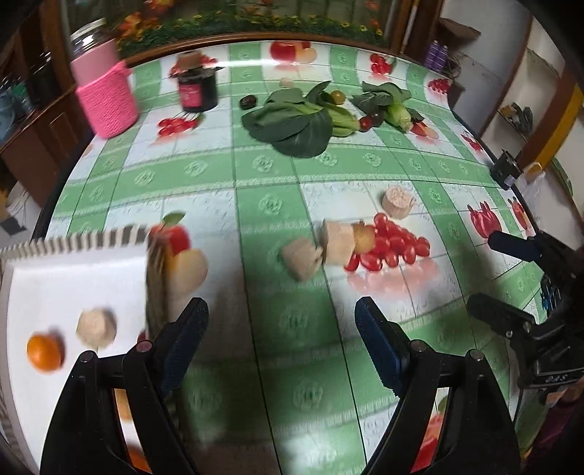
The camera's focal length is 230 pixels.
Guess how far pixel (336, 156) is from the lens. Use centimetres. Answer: 22.9
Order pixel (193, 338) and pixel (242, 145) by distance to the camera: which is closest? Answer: pixel (193, 338)
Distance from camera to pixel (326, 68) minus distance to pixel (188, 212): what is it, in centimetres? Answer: 16.1
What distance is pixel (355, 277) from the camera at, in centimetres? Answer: 16.3
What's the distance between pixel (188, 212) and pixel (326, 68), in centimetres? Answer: 38.9
